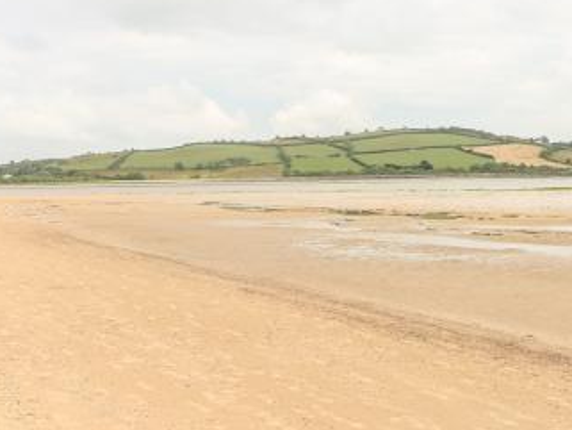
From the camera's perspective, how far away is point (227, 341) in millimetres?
13659

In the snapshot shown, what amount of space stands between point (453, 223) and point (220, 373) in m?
33.3

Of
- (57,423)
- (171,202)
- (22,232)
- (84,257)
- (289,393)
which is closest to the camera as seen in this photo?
(57,423)

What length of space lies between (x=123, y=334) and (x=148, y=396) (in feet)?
12.8

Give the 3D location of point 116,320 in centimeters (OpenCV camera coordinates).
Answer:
(-377, 235, 1505)

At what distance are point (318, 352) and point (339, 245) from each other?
18610 mm

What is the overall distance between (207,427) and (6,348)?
513cm

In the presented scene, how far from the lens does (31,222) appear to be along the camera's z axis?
43712 millimetres

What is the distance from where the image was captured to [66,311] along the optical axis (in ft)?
51.2

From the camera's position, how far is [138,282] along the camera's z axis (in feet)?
66.5

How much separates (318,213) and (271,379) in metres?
41.9

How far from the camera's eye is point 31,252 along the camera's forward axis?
26455mm

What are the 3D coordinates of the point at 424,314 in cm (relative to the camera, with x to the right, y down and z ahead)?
(332, 245, 1745)

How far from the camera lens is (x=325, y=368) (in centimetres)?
1209

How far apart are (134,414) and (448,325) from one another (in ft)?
29.7

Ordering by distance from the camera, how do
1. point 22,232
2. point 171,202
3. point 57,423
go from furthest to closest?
point 171,202, point 22,232, point 57,423

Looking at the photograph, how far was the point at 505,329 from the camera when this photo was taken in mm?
16225

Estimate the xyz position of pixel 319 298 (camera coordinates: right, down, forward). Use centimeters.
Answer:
(86, 229, 1908)

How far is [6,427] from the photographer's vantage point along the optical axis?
8429mm

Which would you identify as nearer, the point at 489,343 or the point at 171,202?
the point at 489,343

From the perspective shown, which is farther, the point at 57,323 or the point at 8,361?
the point at 57,323

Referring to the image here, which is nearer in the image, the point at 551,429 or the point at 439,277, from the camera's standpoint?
the point at 551,429

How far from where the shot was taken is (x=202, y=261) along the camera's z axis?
2627cm
